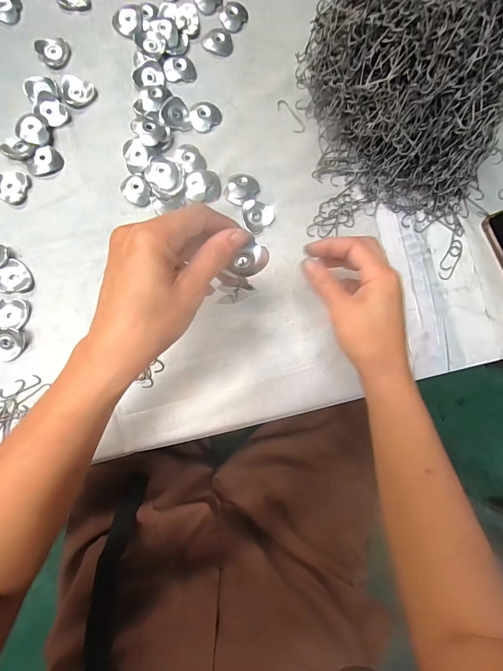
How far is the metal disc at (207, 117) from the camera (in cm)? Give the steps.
Opposite edges: (189, 117), (222, 117)
Actual span ≈ 3.9 cm
Apparent span = 222 - 189 = 33 px
Focal length ≈ 340 px
Distance from the camera = focal length × actual span / apparent span = 340 × 3.9 / 33 = 40.2 cm
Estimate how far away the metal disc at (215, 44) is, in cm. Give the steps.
Opposite edges: (201, 42), (232, 42)
Actual span ≈ 3.8 cm
Apparent span = 232 - 201 = 31 px
Distance from the camera = focal length × actual span / apparent span = 340 × 3.8 / 31 = 41.7 cm
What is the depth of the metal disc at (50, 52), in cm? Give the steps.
Opposite edges: (35, 51), (71, 51)
Actual span ≈ 4.1 cm
Apparent span = 71 - 35 = 36 px
Distance from the camera = focal length × actual span / apparent span = 340 × 4.1 / 36 = 38.7 cm
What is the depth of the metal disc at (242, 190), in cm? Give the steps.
Opposite edges: (224, 190), (260, 190)
Actual span ≈ 4.1 cm
Apparent span = 260 - 224 = 36 px
Distance from the camera = focal length × actual span / apparent span = 340 × 4.1 / 36 = 38.7 cm
